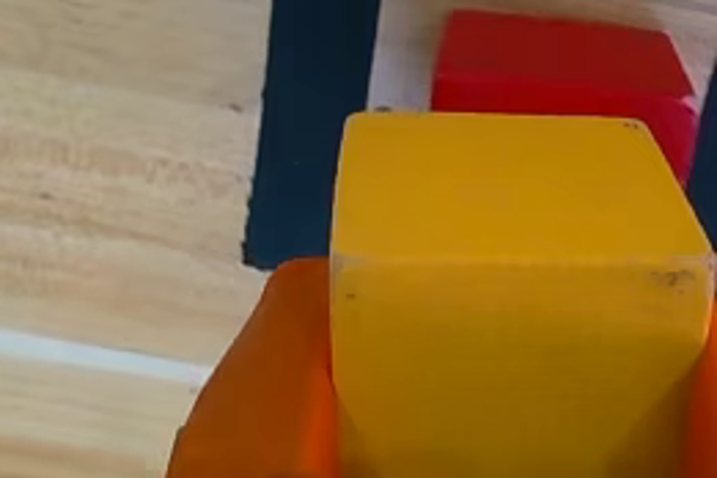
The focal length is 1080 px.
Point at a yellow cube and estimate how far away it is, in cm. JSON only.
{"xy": [515, 320], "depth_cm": 11.5}
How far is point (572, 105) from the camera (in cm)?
16.2
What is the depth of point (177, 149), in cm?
21.1
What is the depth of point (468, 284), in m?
0.113
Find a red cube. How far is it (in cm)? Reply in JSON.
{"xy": [570, 75], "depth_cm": 16.6}
